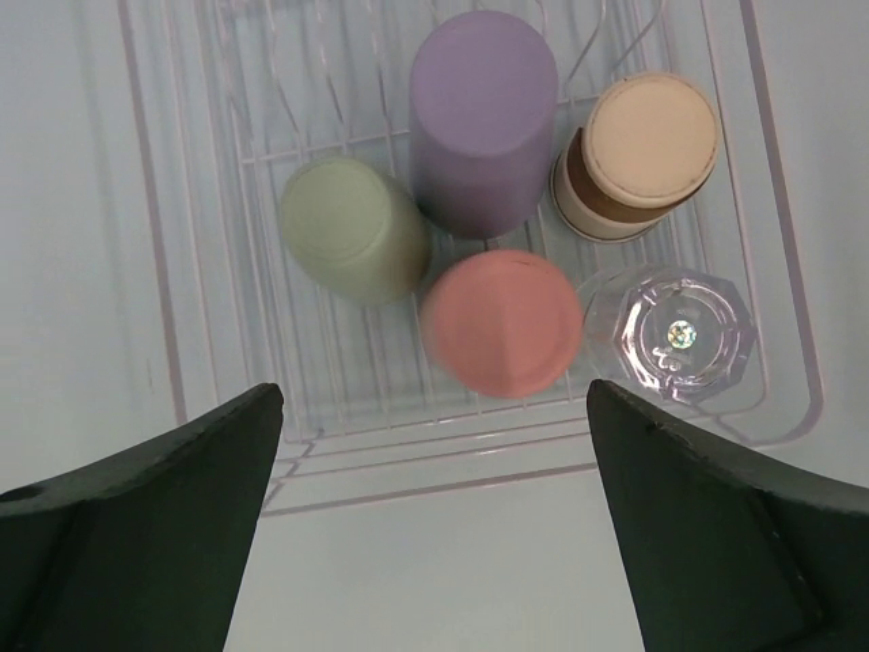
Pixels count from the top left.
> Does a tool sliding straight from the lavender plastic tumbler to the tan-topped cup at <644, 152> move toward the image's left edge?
no
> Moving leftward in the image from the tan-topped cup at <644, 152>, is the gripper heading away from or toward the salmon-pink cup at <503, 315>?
toward
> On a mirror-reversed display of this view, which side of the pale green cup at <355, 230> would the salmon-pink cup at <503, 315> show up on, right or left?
left
